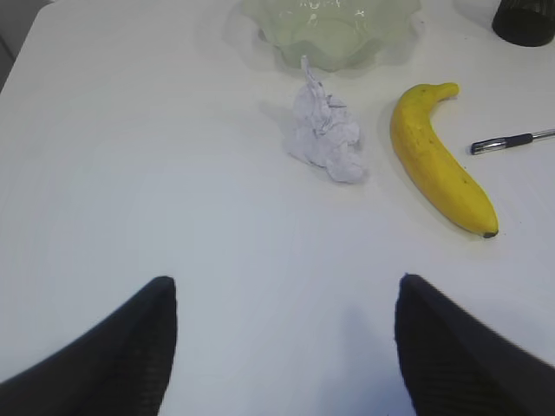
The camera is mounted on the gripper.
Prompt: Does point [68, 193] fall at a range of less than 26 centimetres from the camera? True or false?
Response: False.

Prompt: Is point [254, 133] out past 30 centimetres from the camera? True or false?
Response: True.

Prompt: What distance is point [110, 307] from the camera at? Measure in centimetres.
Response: 34.8 centimetres.

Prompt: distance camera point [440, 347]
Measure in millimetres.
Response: 90 millimetres.

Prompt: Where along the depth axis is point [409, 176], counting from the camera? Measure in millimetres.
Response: 424 millimetres.

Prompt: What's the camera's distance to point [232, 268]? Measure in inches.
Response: 14.5 inches.

